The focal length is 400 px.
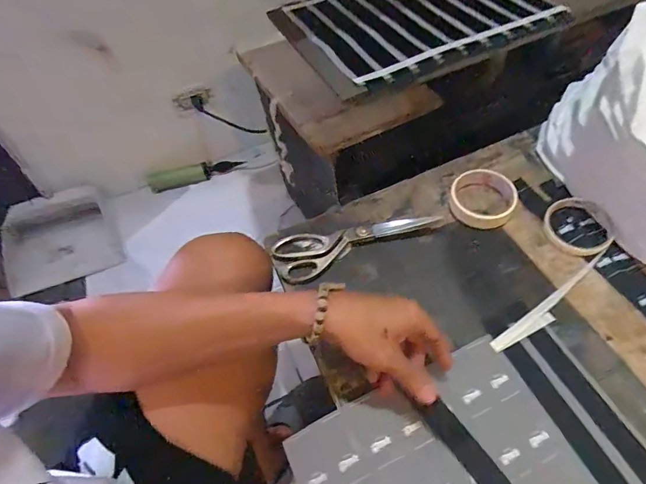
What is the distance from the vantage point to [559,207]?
53.1 cm

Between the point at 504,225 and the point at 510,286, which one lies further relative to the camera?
the point at 504,225

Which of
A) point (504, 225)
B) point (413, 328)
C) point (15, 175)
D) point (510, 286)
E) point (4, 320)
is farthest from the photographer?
point (15, 175)

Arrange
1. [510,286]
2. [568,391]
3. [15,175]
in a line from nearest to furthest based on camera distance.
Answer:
[568,391] < [510,286] < [15,175]

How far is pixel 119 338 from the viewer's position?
0.359 metres

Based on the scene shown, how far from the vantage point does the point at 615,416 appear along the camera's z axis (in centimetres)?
38.4

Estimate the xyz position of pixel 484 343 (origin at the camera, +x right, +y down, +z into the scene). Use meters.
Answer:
(0.185, 0.116, 0.438)

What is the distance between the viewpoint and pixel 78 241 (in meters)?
1.095

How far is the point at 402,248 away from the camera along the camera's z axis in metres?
0.526

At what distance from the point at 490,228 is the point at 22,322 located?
514mm

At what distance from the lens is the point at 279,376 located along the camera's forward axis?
2.754 ft

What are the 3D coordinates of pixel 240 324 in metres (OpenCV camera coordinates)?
(-0.073, 0.074, 0.361)

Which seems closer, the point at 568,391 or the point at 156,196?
the point at 568,391

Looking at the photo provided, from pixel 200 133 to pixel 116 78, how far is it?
0.769 ft

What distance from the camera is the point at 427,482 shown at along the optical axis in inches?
14.32

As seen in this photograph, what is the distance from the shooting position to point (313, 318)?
0.337 metres

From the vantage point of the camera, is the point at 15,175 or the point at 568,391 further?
the point at 15,175

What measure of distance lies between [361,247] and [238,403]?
247 millimetres

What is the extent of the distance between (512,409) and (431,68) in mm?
420

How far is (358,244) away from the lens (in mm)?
531

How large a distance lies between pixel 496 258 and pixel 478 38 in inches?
11.43

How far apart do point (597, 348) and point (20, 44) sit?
52.99 inches

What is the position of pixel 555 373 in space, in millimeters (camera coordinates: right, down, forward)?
(255, 145, 417)
